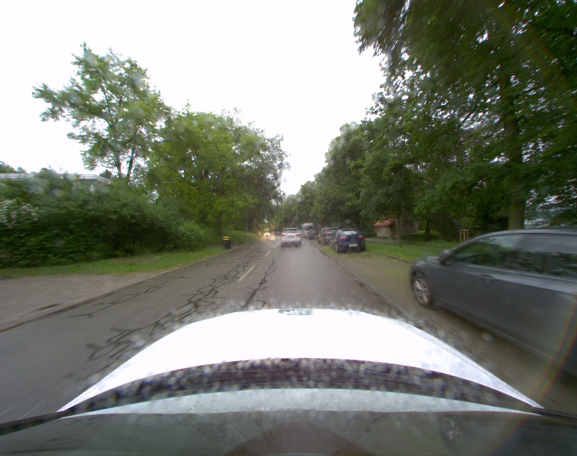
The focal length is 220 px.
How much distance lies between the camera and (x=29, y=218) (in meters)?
8.13

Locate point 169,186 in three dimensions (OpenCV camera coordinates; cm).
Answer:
(-1222, -388, 2137)

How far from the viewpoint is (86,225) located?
365 inches

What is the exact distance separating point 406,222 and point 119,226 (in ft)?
108

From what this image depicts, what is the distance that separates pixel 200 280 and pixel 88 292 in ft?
8.98

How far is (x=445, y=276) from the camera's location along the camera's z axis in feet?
10.7

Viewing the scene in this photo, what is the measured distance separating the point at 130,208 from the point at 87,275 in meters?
4.30

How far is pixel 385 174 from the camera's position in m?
15.8

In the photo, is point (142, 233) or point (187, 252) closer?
point (142, 233)

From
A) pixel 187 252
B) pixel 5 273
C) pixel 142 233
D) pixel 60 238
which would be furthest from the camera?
pixel 187 252

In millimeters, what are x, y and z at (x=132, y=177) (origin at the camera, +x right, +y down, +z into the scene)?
(-12064, -3625, 16226)

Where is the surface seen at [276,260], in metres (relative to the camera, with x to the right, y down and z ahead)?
(-0.76, 1.57, 10.11)

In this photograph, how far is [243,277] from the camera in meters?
6.75

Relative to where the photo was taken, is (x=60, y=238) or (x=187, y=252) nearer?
(x=60, y=238)

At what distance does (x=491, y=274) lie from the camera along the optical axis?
98.4 inches

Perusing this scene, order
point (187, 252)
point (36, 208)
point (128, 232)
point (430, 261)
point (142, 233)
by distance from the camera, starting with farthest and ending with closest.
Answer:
1. point (187, 252)
2. point (142, 233)
3. point (128, 232)
4. point (36, 208)
5. point (430, 261)

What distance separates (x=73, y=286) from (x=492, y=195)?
2113 centimetres

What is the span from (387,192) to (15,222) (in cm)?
1939

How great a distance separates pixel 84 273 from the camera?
789 cm

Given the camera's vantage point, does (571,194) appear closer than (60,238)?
No

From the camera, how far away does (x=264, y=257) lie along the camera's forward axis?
1170 centimetres

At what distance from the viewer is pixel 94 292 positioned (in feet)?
19.0

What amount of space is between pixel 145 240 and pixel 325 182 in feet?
86.5
